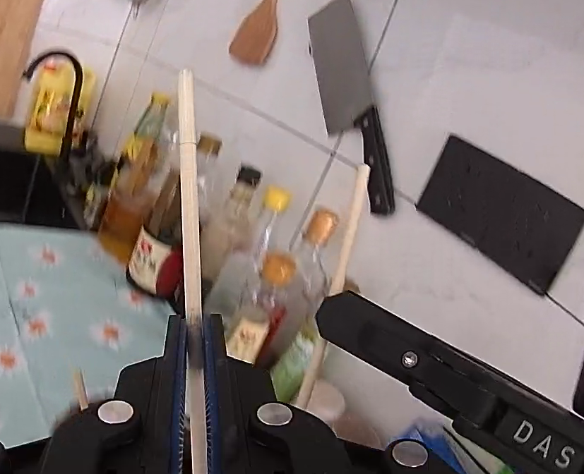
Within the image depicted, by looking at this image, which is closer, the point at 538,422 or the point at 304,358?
the point at 538,422

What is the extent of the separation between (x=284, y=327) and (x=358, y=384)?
11.4cm

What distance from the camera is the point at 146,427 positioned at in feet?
0.252

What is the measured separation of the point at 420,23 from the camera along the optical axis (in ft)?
1.512

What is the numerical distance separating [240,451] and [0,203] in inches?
44.64

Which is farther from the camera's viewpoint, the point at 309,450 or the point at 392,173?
the point at 392,173

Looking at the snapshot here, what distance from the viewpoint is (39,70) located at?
0.902 m

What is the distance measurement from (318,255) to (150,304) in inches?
11.25

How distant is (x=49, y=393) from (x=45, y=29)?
0.916m

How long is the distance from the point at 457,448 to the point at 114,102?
3.391ft

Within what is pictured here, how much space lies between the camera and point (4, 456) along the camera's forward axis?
57mm

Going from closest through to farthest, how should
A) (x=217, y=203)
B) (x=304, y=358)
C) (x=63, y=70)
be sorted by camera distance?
(x=304, y=358)
(x=217, y=203)
(x=63, y=70)

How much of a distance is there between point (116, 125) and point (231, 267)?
61.9 cm

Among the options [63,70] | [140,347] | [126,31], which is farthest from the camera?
[126,31]

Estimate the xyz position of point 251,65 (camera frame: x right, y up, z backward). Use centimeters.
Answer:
(-5.8, 27.5, -66.1)

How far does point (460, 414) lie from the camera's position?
120 mm

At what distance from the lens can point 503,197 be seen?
396 millimetres

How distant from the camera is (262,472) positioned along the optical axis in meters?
0.072

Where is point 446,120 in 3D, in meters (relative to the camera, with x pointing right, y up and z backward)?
(0.173, 0.122, -0.443)

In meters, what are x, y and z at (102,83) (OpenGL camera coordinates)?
(-0.501, 0.421, -1.051)

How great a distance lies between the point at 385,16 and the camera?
49.3 cm

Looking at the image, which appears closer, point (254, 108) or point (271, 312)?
point (271, 312)

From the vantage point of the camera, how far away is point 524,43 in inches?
14.88
